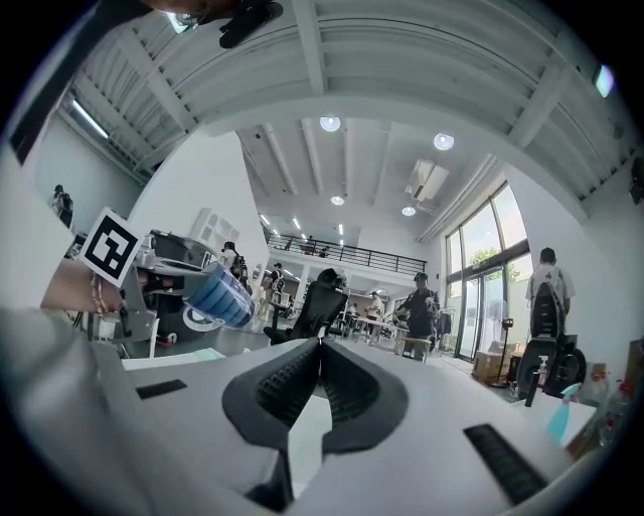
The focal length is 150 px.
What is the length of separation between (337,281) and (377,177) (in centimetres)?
597.3

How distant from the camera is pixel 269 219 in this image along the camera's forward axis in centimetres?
749.5

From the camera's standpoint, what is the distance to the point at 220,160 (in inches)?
93.37

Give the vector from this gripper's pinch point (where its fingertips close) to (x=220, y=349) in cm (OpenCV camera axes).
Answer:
(-123.2, 102.5, 140.3)

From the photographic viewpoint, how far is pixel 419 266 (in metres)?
6.27

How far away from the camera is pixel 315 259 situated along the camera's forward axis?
670.1cm

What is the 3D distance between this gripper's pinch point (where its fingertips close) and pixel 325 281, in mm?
1244

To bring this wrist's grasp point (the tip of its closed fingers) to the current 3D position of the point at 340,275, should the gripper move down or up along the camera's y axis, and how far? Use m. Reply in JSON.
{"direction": "down", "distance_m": 0.070}

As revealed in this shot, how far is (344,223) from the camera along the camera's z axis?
7120 millimetres

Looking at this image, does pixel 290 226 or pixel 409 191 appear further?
pixel 290 226

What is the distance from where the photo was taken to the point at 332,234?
24.018ft

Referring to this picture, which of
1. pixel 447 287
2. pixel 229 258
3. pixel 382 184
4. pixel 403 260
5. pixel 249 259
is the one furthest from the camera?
pixel 403 260

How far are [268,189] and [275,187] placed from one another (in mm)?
448

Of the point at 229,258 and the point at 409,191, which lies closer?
the point at 229,258

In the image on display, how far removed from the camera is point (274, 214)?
733.2cm

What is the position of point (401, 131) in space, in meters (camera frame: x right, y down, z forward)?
(2.457, -3.983, 3.508)

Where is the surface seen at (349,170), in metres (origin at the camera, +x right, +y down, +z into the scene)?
(1.112, -3.632, 5.537)

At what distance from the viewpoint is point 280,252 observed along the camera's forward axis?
6.91 m

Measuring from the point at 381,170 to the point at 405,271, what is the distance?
434.3 cm

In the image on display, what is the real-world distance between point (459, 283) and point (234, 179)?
7.33 m

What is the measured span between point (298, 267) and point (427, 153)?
6646 millimetres

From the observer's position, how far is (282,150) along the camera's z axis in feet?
16.89

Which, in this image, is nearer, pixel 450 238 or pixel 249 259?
pixel 249 259

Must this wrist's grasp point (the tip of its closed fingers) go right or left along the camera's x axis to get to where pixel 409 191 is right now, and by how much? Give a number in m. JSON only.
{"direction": "right", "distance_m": 3.190}

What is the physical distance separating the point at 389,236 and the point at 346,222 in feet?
7.13

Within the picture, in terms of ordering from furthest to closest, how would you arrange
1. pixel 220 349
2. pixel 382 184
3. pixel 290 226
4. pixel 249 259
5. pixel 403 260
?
pixel 290 226
pixel 403 260
pixel 382 184
pixel 249 259
pixel 220 349

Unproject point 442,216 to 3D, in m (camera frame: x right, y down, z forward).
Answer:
(4.529, -1.697, 4.733)
